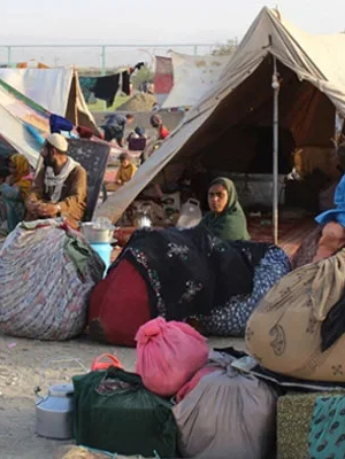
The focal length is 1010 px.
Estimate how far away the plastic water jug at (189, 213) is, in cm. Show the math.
Opposite edges: (189, 198), (189, 228)
True size ~ 29.5 cm
Size in pixels = 228 - 198 = 30 px
Depth = focal length * true size / size in pixels = 1010 * 29.5 / 30 = 993.2 cm
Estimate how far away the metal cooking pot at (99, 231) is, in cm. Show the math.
Opposite edges: (80, 231), (114, 231)
True size ~ 23.7 cm
Size in pixels = 114 - 80 = 34 px
Depth = focal length * true size / size in pixels = 1010 * 23.7 / 34 = 704.0 cm
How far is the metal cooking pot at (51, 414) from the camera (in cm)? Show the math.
Opposite edges: (57, 383), (55, 440)
True size ~ 24.7 cm
Size in pixels = sqrt((57 - 55)**2 + (440 - 383)**2) = 57 px
Depth = focal length * true size / size in pixels = 1010 * 24.7 / 57 = 437.7 cm
